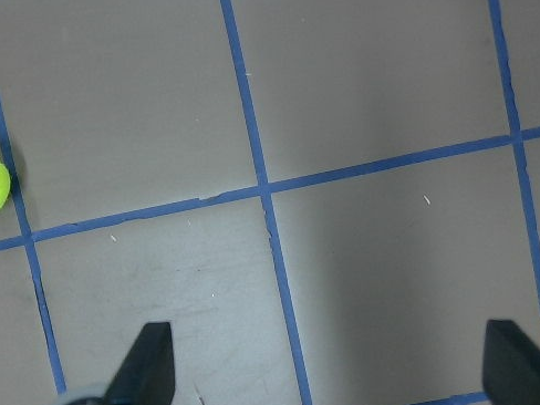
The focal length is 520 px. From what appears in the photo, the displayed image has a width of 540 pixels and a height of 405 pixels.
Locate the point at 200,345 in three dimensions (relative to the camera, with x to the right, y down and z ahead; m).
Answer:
(-0.067, 0.139, 0.503)

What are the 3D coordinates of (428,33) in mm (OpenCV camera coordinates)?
(143, -153, 464)

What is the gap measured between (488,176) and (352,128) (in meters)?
0.132

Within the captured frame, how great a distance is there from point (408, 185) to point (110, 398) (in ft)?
1.326

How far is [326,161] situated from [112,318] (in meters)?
0.257

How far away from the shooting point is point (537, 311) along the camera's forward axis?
0.473 metres

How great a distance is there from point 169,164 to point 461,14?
30.0 cm

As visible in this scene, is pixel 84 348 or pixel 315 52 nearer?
pixel 315 52

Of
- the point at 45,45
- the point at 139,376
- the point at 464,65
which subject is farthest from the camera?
the point at 45,45

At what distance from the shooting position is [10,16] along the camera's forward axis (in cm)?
49.5

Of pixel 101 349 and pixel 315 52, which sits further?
pixel 101 349

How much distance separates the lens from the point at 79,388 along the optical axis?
51.6 centimetres

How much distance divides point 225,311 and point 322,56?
0.256 meters

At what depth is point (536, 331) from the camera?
474mm

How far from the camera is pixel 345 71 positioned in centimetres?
47.3

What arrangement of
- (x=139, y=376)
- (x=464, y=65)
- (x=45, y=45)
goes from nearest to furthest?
(x=139, y=376) < (x=464, y=65) < (x=45, y=45)

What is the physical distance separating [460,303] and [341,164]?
6.78 inches

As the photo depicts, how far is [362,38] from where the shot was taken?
0.470 m

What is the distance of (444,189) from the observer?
1.550 ft

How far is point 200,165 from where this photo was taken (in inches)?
19.30

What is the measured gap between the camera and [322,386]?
495mm

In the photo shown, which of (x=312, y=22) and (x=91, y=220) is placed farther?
(x=91, y=220)

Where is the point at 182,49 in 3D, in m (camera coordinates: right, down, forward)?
(-0.081, -0.142, 0.484)
